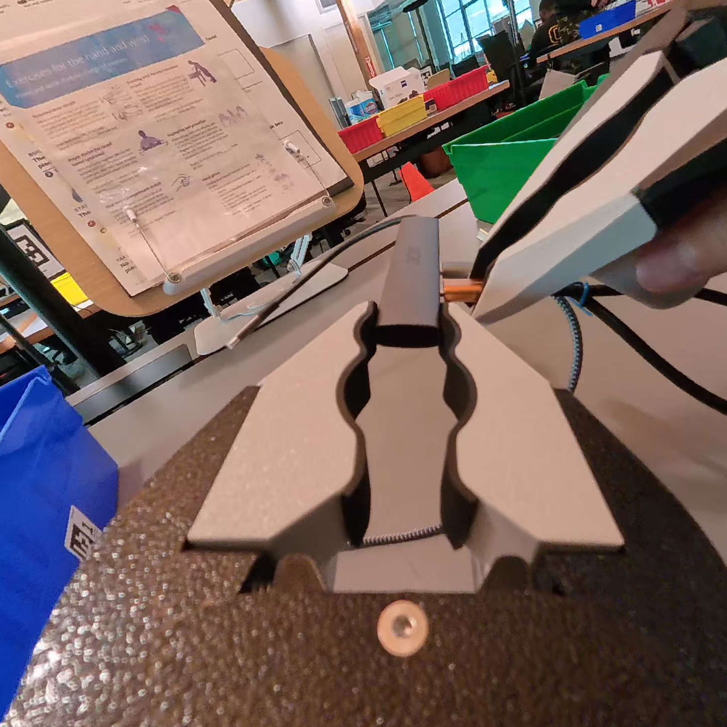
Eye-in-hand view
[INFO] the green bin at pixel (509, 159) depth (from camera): 0.36 m.
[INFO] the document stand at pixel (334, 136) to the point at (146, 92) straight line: 0.21 m.
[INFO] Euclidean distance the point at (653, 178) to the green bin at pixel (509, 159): 0.32 m.
